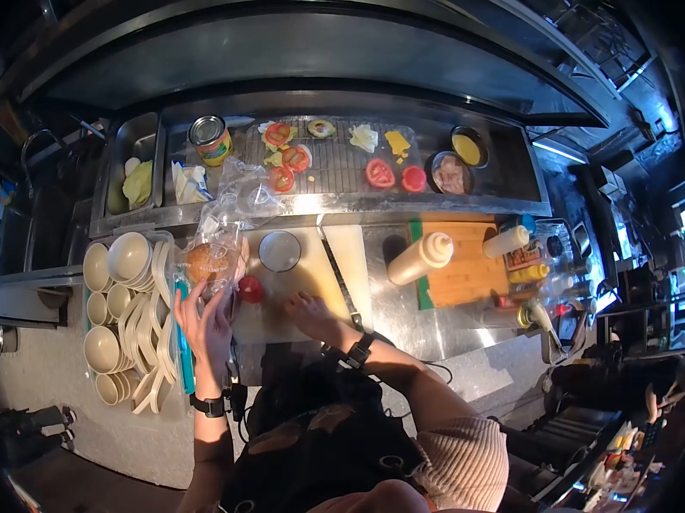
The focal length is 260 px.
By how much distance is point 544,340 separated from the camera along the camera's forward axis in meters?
0.636

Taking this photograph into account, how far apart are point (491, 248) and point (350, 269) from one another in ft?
1.498

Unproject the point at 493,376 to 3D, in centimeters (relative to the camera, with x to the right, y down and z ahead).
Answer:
(101.1, 78.6, 139.3)

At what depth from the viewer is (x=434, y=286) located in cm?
66.0

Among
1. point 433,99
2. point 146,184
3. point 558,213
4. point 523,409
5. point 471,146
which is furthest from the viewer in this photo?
point 523,409

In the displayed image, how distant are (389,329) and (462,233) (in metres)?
0.357

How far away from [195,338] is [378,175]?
53.3cm

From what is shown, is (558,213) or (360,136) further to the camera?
(558,213)

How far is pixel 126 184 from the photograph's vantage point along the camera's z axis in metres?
0.509

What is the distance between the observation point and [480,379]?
53.90 inches

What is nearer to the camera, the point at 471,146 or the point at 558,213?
the point at 471,146

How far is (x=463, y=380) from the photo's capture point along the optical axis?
4.438 ft

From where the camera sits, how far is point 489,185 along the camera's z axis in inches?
30.79

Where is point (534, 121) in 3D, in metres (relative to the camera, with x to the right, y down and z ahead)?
(0.748, -0.527, 0.710)

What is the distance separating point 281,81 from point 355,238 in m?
0.480

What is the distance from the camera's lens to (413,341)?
63.4cm

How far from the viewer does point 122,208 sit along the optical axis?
1.704ft

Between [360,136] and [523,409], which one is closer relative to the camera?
[360,136]

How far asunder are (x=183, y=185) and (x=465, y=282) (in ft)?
2.601

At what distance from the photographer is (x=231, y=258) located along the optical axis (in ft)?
1.674

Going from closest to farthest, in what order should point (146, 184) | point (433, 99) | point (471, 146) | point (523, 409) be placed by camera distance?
point (146, 184) < point (433, 99) < point (471, 146) < point (523, 409)

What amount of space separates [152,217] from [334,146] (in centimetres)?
49.5

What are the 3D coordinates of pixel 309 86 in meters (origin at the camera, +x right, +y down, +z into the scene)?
(-0.087, -0.470, 0.607)
